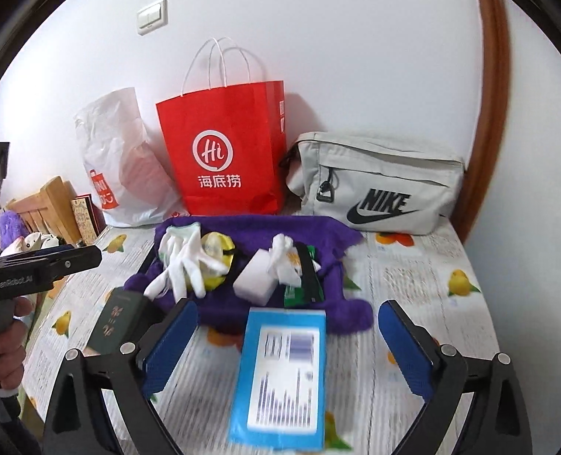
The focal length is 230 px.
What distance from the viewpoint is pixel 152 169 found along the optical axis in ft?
1.44

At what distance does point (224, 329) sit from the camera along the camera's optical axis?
286mm

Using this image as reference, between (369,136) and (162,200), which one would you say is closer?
(369,136)

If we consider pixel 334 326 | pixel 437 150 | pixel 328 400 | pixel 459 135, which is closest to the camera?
pixel 328 400

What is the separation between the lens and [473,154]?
1.304ft

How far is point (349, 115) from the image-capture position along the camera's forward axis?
0.43 m

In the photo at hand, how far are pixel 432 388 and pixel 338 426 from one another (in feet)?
0.69

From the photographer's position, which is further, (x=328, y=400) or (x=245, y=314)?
(x=245, y=314)

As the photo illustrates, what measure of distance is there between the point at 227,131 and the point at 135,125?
0.691ft

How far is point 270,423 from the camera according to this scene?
0.15 metres

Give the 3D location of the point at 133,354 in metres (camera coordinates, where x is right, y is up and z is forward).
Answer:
(-0.055, -0.046, 0.061)

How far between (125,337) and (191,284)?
0.13 metres

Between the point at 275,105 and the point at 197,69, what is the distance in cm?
23.3

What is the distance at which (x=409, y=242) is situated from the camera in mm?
398

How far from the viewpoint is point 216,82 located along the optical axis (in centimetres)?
42.0

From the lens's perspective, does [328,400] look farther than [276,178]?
No

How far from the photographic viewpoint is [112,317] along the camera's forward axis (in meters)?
0.23

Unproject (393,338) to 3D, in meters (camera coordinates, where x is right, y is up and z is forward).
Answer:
(0.054, -0.052, 0.089)

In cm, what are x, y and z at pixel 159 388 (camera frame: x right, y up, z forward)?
(-4.9, -6.3, 6.3)

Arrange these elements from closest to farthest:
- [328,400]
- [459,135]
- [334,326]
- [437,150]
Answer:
[328,400], [334,326], [437,150], [459,135]

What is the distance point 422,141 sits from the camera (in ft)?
1.26

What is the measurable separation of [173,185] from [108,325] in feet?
1.18

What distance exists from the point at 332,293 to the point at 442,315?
0.612 ft
